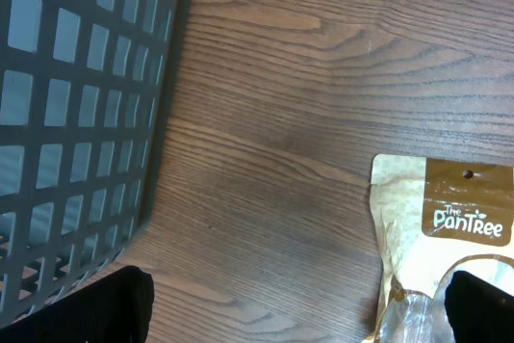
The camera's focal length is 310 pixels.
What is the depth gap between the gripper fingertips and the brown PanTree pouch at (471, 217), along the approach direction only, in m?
0.137 meters.
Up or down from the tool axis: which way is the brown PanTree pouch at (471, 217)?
Down.
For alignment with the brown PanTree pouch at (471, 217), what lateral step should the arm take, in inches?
Right: 5.5 inches.
